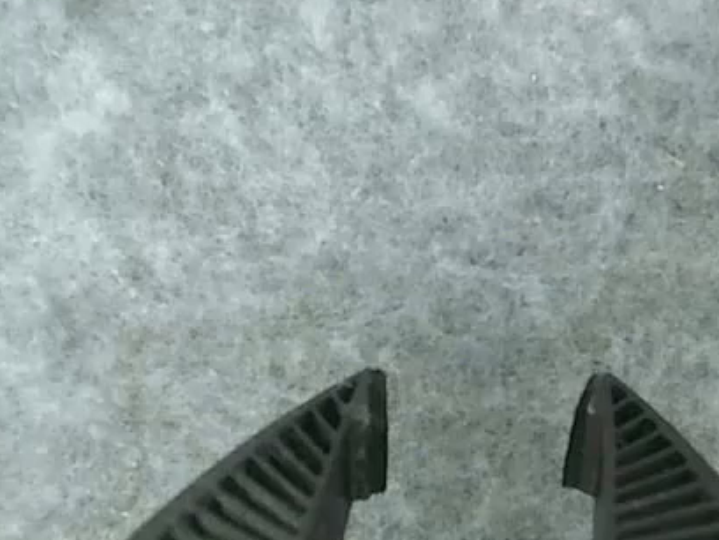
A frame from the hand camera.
the surface at <427, 57> depth from viewpoint (metres):
0.142
distant one of the surface at <413, 105>, the surface at <668, 521>:
surface at <413, 105>
the surface at <155, 286> depth estimate (metres):
0.142
the surface at <566, 2> z distance from camera (metres):
0.140
the surface at <668, 521> to the surface at <203, 293> straight line (metres):
0.084
the surface at <520, 230> camera depth (metres):
0.138
viewer distance to the surface at <203, 293> (metres):
0.141
